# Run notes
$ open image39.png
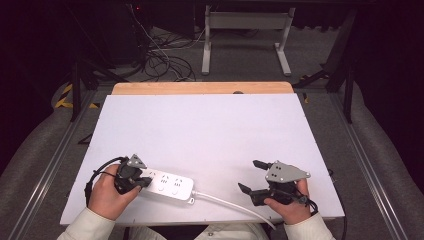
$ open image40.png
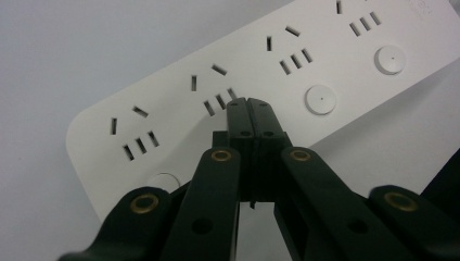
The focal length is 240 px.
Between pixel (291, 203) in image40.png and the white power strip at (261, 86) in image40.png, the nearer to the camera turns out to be pixel (291, 203) in image40.png.
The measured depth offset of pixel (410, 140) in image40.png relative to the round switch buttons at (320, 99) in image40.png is 31 mm.
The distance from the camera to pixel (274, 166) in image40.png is 79 mm.
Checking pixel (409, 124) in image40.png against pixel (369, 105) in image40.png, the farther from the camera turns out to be pixel (409, 124) in image40.png.
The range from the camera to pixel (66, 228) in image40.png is 128 mm.
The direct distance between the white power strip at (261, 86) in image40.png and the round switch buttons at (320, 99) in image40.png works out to 29 mm.
